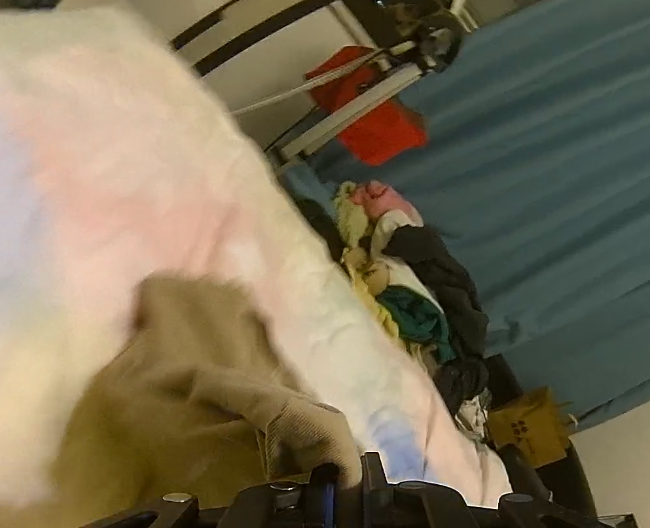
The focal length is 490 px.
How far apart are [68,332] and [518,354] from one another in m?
1.842

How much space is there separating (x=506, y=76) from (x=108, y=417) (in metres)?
1.559

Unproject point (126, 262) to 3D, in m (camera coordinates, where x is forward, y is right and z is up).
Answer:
(0.384, -0.164, 0.006)

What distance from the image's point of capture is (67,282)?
12.66 inches

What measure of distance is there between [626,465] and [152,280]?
2.164 meters

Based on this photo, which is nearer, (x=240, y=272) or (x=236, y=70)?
(x=240, y=272)

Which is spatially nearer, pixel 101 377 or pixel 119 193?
pixel 101 377

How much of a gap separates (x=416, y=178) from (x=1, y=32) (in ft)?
4.729

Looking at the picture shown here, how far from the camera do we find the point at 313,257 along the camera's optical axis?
726mm

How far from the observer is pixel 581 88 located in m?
1.432

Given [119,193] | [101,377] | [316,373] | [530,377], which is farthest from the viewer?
[530,377]

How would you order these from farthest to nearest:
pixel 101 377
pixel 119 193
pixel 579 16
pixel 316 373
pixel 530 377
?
1. pixel 530 377
2. pixel 579 16
3. pixel 316 373
4. pixel 119 193
5. pixel 101 377

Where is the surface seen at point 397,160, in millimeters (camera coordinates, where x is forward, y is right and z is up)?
(1654, 245, 362)

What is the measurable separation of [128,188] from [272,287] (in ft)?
0.686

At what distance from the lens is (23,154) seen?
0.338 metres

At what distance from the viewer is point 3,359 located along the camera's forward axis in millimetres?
245

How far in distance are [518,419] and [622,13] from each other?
1599 mm

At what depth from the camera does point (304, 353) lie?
0.567m

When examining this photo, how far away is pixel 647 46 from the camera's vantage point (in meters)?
1.313

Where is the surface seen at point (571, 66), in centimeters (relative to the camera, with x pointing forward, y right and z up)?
(140.7, 80.6, 70.5)

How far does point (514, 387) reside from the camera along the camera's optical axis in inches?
75.51

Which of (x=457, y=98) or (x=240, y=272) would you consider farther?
(x=457, y=98)

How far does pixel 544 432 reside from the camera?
1692 mm
